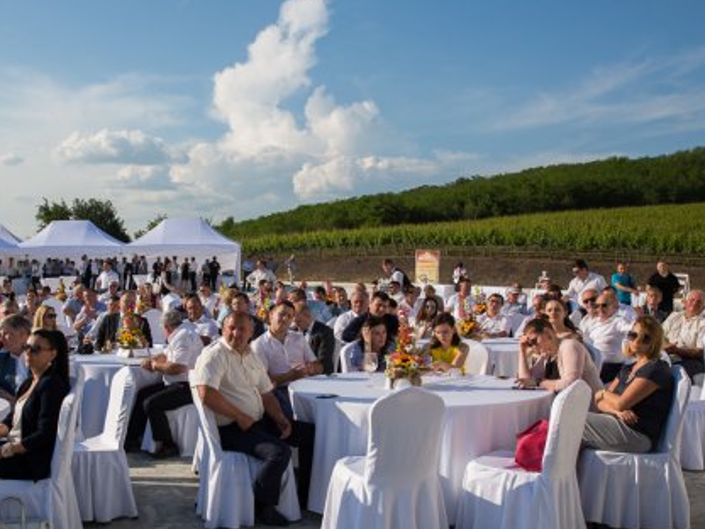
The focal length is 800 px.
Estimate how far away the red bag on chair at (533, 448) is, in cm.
511.7
